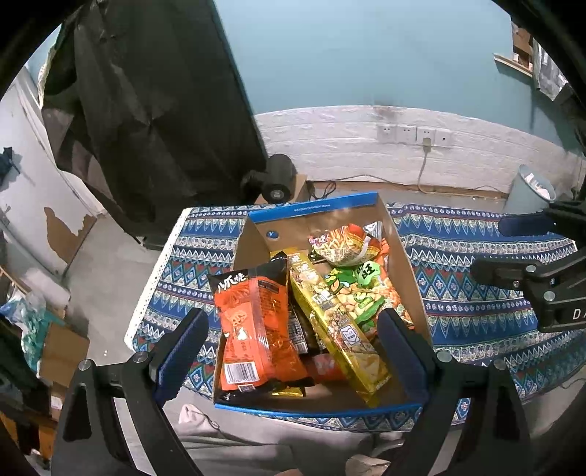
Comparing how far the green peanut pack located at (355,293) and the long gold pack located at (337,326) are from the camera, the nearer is the long gold pack.
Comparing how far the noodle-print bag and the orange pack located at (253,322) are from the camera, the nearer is the orange pack.
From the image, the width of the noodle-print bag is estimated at 82 millimeters.
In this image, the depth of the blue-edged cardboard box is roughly 244 millimeters.
